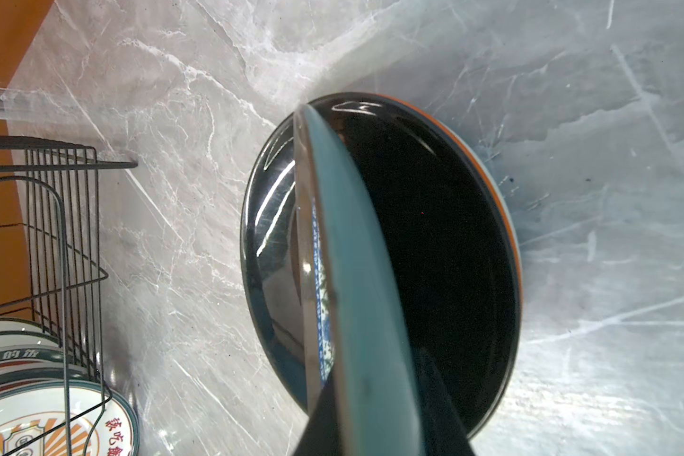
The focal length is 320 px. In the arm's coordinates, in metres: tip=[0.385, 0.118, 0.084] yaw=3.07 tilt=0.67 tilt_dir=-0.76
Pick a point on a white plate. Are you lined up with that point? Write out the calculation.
White plate: pixel (21, 411)
Going straight down, the gripper lands at: (460, 286)
Gap right in the image ≈ -0.391 m
Gap up in the image ≈ -0.160 m
Image right, in the arm's axes = (cos(yaw), sin(yaw)) = (cos(3.07), sin(3.07)) = (-0.997, 0.072)
Image up, in the arm's axes = (-sin(yaw), cos(yaw)) = (-0.072, -0.997)
Move = gap right × image right + gap up × image up = -0.391 × (-0.997, 0.072) + (-0.160) × (-0.072, -0.997) = (0.401, 0.131) m
New position = tip + move = (0.385, 0.118) + (0.401, 0.131) = (0.786, 0.249) m
Distance to move = √(0.401² + 0.131²) = 0.422 m
Lined up (within 0.02 m)? 0.422 ≥ 0.02, so no
